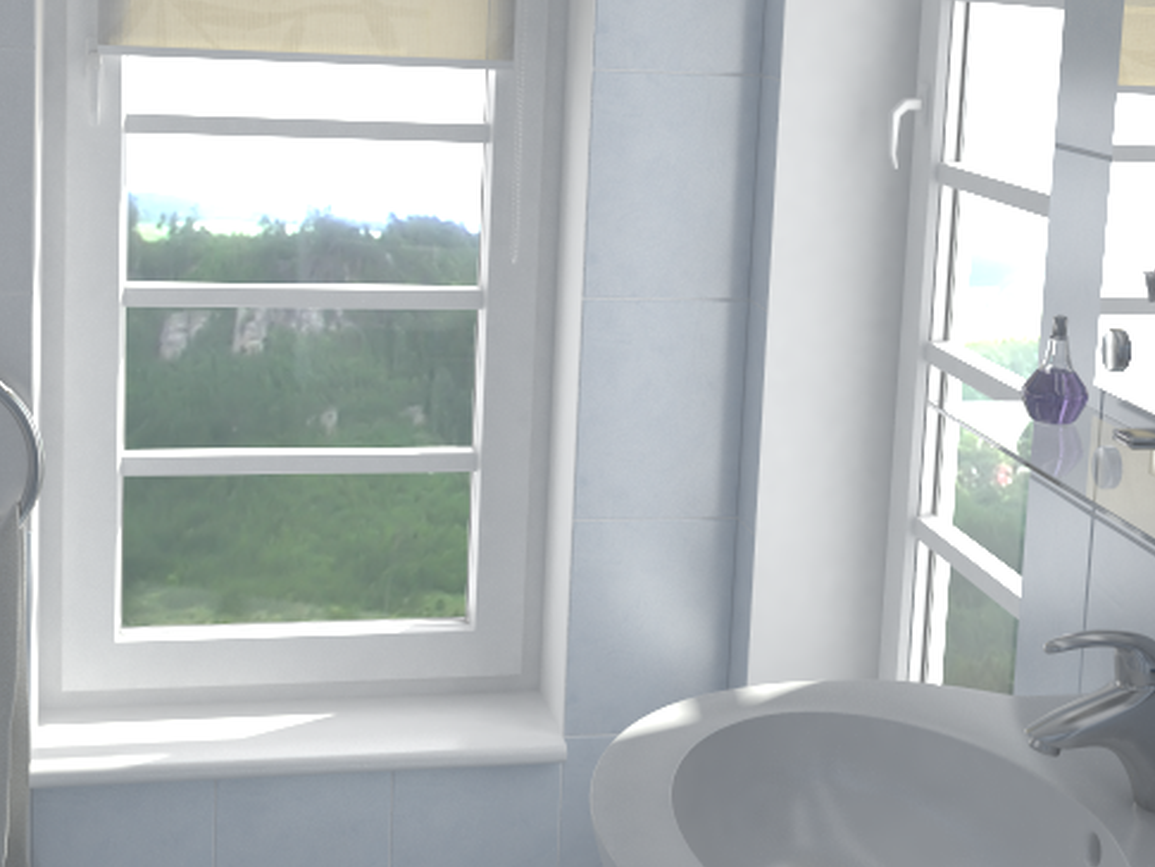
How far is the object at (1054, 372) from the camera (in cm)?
185.7
